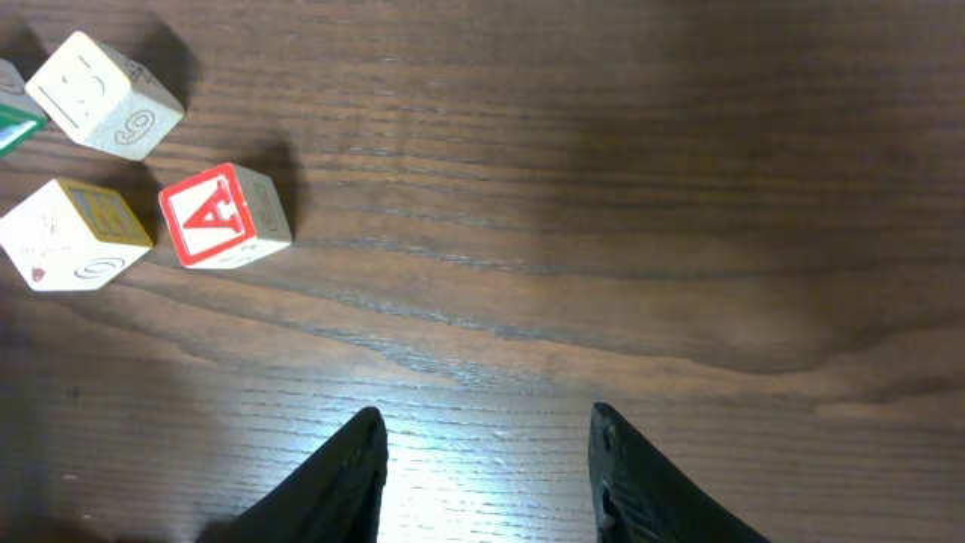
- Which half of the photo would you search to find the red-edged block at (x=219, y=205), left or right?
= left
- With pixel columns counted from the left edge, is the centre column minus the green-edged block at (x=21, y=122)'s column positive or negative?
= positive
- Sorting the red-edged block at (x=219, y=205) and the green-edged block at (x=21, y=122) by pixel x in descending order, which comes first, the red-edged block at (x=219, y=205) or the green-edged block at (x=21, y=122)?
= the red-edged block
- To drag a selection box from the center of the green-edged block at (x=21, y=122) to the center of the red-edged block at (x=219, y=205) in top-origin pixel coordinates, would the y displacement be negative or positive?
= positive
